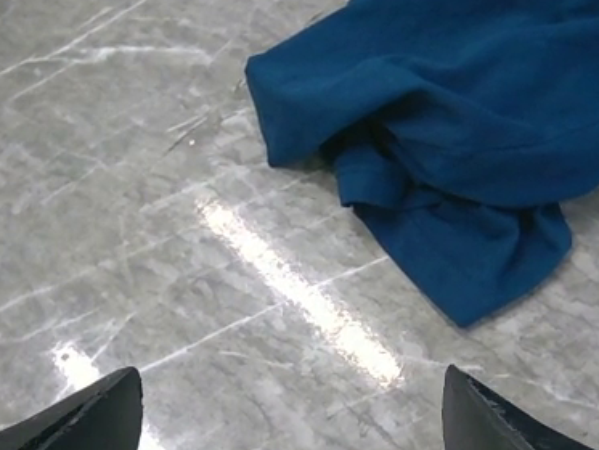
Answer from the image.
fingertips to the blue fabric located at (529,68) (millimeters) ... 253
